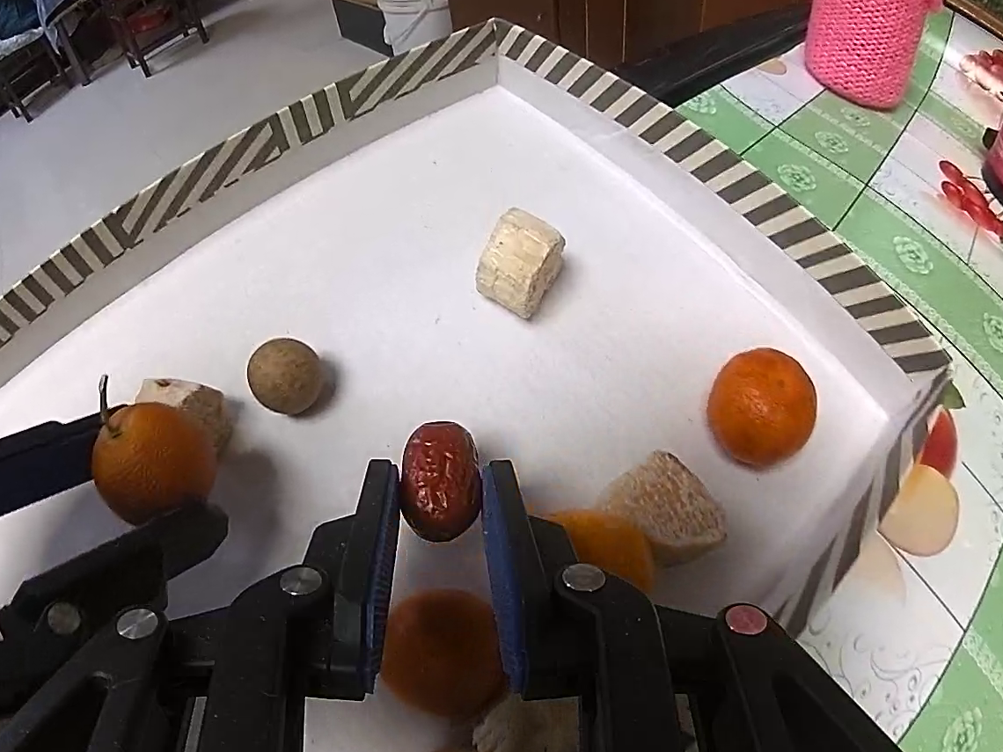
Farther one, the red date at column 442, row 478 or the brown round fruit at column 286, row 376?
The brown round fruit is further.

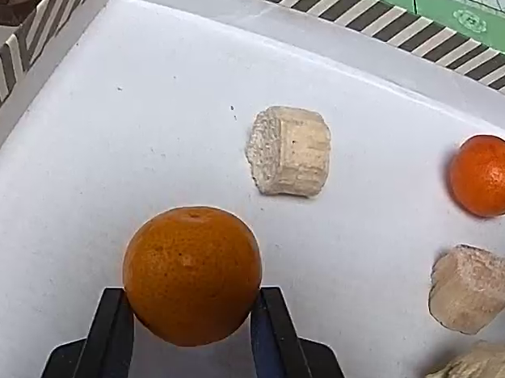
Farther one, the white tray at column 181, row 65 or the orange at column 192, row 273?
The white tray is further.

